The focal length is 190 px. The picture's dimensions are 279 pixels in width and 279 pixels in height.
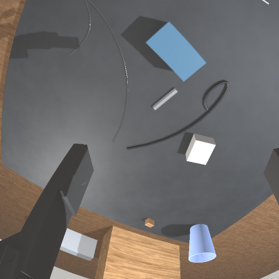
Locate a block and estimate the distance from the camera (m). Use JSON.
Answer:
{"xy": [176, 51], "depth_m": 0.246}

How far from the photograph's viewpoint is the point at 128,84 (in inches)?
13.59

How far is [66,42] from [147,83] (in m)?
0.17

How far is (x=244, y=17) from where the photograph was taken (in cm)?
24.5

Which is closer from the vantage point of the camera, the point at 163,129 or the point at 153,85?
the point at 153,85

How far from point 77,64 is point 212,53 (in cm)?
25.0

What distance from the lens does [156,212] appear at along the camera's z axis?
0.55m

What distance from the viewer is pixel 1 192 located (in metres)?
1.85

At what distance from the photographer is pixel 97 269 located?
1.59m

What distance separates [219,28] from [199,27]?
0.04m

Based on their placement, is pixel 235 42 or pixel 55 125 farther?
pixel 55 125

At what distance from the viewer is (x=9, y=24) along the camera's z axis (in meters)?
0.85

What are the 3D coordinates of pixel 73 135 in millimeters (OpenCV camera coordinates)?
(-153, -10, 424)

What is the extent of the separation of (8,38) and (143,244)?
2.14 meters

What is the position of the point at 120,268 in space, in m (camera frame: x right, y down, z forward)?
(-0.209, 1.187, 1.474)

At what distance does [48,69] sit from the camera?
34.3cm

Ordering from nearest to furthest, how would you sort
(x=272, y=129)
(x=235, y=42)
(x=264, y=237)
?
1. (x=235, y=42)
2. (x=272, y=129)
3. (x=264, y=237)

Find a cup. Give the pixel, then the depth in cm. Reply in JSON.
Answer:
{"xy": [200, 244], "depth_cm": 49.6}

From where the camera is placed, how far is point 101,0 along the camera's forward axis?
0.864 ft
